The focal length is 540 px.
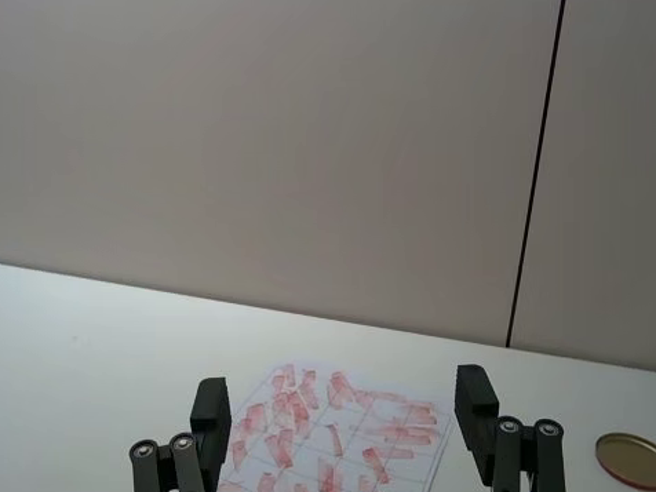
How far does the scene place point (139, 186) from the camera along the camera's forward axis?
2.390ft

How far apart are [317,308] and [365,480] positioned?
0.944 feet

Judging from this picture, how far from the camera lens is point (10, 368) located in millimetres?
597

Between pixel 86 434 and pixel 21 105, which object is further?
pixel 21 105

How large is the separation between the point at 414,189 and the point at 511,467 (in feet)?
1.655

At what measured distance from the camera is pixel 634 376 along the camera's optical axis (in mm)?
601

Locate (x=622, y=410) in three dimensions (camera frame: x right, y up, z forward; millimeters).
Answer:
(299, -167, 547)

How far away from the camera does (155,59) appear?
2.142 ft

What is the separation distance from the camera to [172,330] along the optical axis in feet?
2.218

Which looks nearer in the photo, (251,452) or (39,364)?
(251,452)

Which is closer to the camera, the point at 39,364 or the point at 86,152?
the point at 39,364

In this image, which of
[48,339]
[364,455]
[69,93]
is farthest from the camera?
[69,93]

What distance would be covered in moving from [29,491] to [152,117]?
43.8cm

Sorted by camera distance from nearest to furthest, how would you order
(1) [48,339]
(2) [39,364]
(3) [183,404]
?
(3) [183,404] → (2) [39,364] → (1) [48,339]

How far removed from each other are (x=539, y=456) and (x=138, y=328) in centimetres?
61.6

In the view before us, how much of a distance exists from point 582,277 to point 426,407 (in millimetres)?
230

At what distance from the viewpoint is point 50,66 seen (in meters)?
0.699

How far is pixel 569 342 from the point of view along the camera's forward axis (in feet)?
2.082

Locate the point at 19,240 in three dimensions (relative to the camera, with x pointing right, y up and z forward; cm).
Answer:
(-47.4, 0.9, 83.1)

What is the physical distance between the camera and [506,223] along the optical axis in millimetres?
604

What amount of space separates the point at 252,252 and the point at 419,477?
1.189 feet

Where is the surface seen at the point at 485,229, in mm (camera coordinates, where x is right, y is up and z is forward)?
(178, 19, 613)

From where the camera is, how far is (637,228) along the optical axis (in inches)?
22.28
